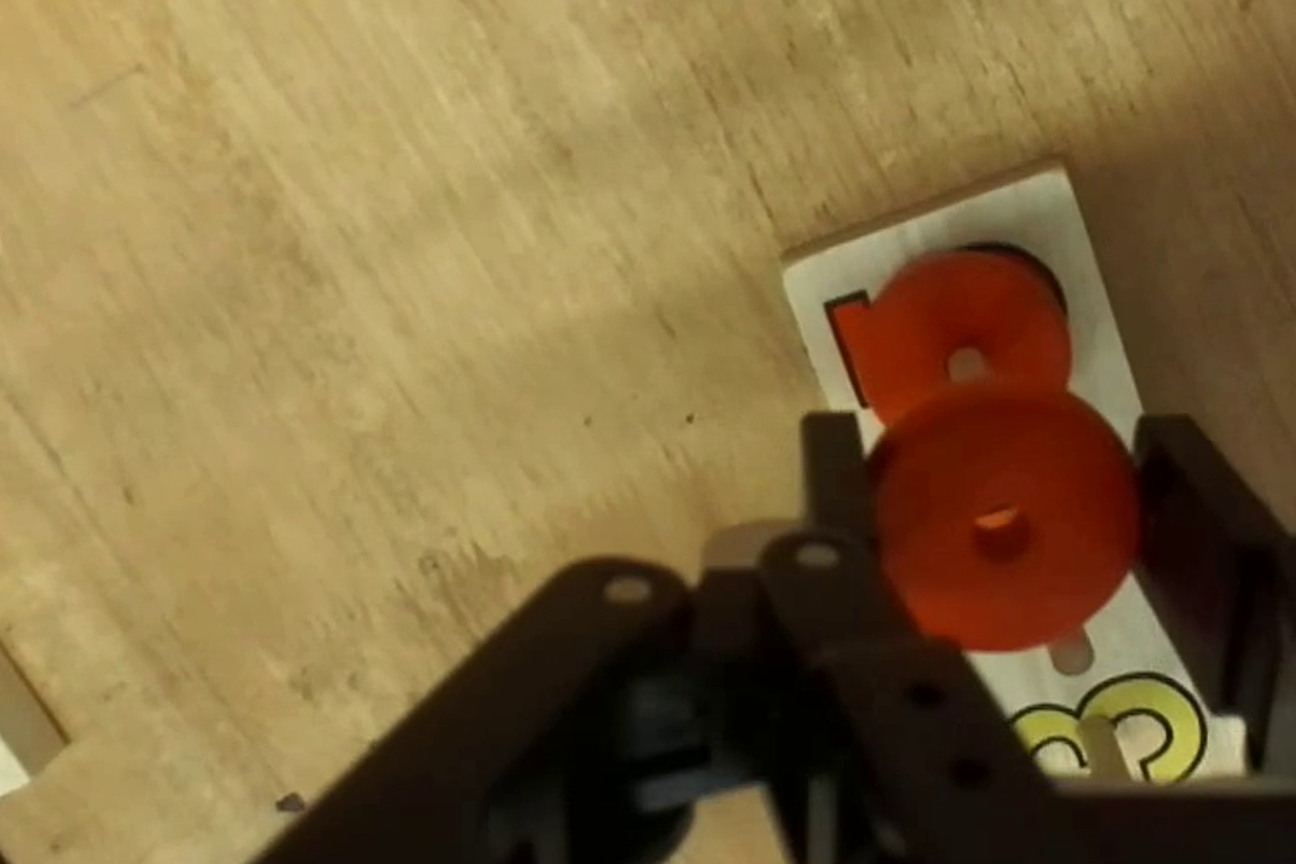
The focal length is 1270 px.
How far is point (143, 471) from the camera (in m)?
0.259
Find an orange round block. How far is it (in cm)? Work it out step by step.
Position in the image: (1001, 469)
Edge pixels: (990, 378), (1025, 647)
Span in pixels = √((1025 - 990)² + (647 - 378)²) = 271 px
Actual span ≈ 3.6 cm
Depth = focal length · actual span / span in pixels = 1270 · 3.6 / 271 = 16.9 cm
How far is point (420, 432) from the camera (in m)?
0.253
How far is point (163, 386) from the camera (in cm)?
25.4
